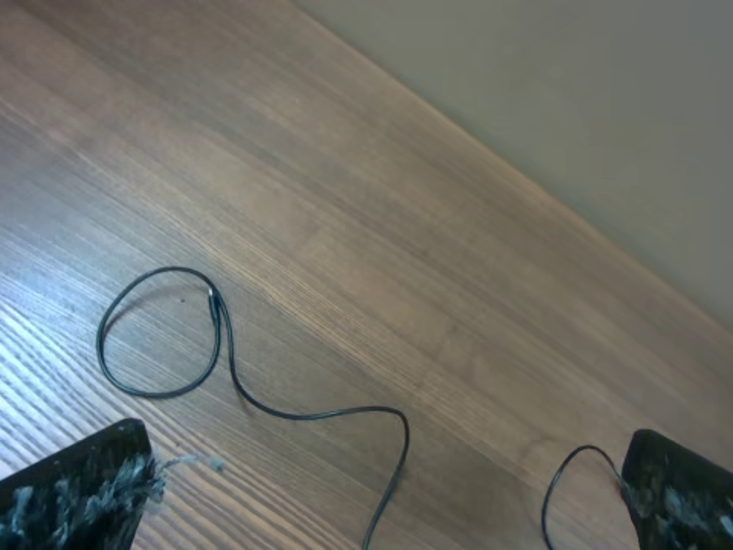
Question: Tell me the distance between the camera and point (695, 133). (Unit: inches) Number only.
Answer: 21

Question: what is distance of point (28, 199) to the camera
(Unit: inches) Number only.
Answer: 16

Question: quick q: point (590, 156) farther from cam than point (193, 90)? True or false?
Answer: true

Question: What is the depth value of point (287, 152), in inches? Number only.
Answer: 21

Question: For this image, determine the depth of point (287, 69). (Unit: inches) Number only.
Answer: 23

Question: In this picture, how far from the camera is point (429, 138), in inches? Number only.
Answer: 25

Question: Distance, point (429, 138) to point (590, 156), in inches? Number only.
Answer: 8

